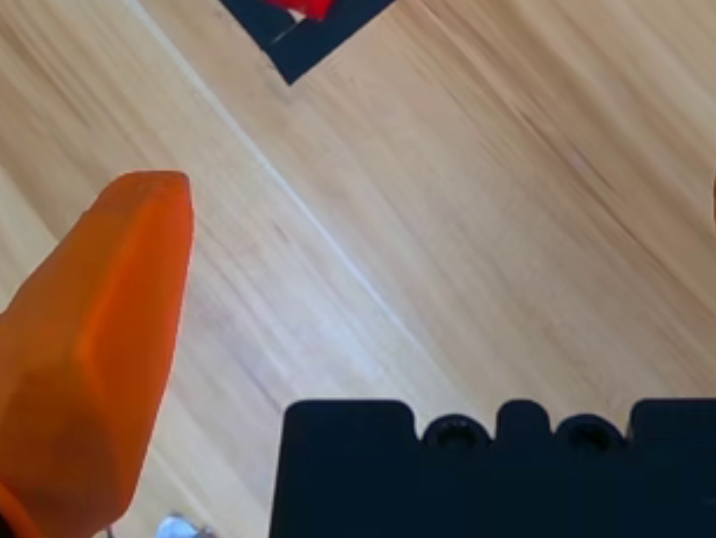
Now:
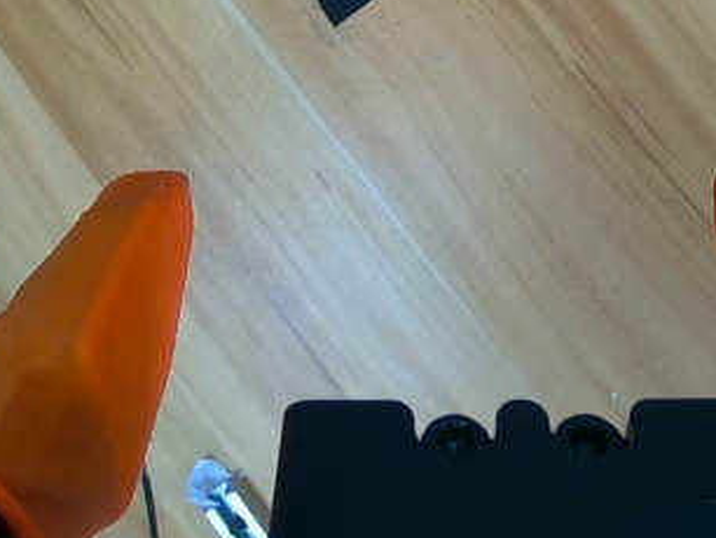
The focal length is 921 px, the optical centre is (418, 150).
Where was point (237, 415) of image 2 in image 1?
[203, 470]
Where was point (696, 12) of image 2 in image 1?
[633, 59]
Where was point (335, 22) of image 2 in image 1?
[289, 81]
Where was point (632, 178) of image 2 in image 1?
[581, 220]
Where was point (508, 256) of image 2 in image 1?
[465, 300]
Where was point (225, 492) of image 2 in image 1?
out of view
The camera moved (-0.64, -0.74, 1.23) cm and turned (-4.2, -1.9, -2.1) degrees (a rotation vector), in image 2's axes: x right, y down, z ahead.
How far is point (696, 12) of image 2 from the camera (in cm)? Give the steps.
In image 1: (633, 59)
Lens distortion: small
Without the rotation = (633, 59) rotated by (4.2, 1.9, 2.1) degrees = (672, -2)
Parallax in x = 672 - 696 = -24 px
Pixels from centre = 672 - 418 = 254 px
Depth = (focal length × move right - pixels from centre × move ahead) / parallax = (921 × (-0.64) - 254 × 1.23) / (-24) = (-589.44 - 312.42) / (-24) = -901.86 / (-24) = 37.6 cm
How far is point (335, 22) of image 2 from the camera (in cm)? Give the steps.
In image 1: (289, 81)
Lens distortion: small
Without the rotation = (289, 81) rotated by (4.2, 1.9, 2.1) degrees = (323, 9)
Parallax in y = 9 - 22 = -13 px
Pixels from centre = 9 - 150 = -141 px
Depth = (focal length × move down - pixels from centre × move ahead) / parallax = (921 × (-0.74) - (-141) × 1.23) / (-13) = (-681.54 - (-173.43)) / (-13) = -508.11 / (-13) = 39.1 cm
